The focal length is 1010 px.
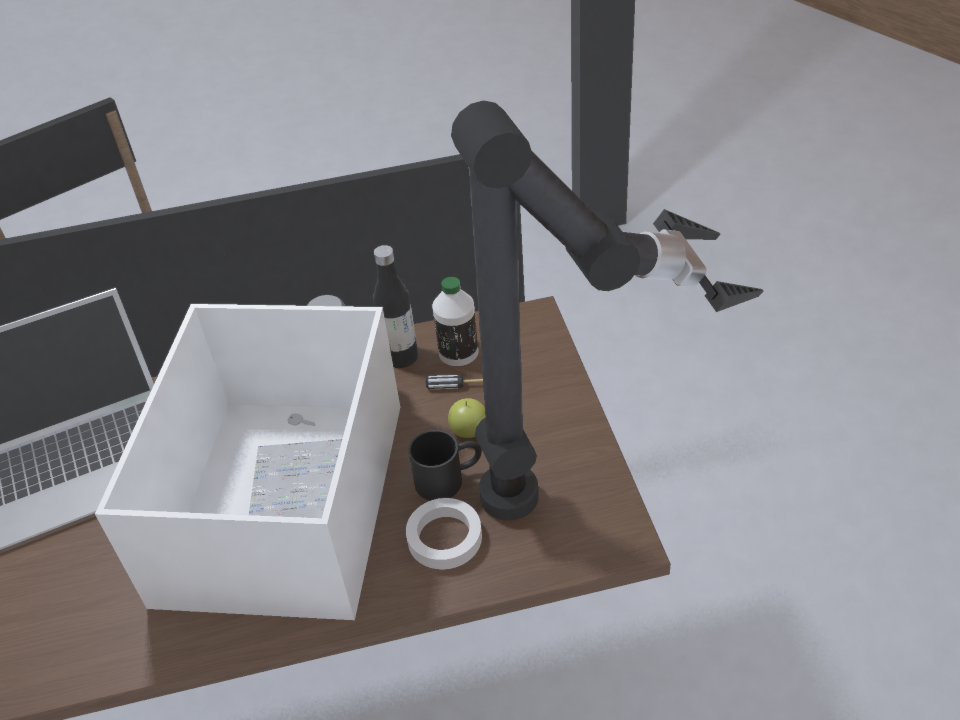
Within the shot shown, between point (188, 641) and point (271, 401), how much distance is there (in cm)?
43.8

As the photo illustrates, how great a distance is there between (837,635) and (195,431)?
1.56 metres

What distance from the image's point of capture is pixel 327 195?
1.93 m

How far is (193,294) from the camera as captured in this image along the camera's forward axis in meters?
2.01

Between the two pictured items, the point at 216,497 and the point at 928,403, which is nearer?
the point at 216,497

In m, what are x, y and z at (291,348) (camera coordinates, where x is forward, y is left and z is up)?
(1.595, 0.296, 0.018)

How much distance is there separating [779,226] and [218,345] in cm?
233.9

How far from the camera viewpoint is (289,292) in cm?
206.2

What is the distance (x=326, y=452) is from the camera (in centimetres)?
159.2

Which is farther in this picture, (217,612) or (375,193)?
(375,193)

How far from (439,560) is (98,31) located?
4246 millimetres

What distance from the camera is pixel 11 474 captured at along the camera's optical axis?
161.4 centimetres

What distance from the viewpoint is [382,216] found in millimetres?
1987

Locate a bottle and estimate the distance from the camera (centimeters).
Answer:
[395,309], 165.1 centimeters

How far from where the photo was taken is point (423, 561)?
1445 mm

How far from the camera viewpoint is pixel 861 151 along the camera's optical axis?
3.69 meters

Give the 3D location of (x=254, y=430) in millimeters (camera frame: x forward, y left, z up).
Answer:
(1658, 368, -115)

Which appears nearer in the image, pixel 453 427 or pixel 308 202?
pixel 453 427

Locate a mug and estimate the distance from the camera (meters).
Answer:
[435, 454], 1.564 meters
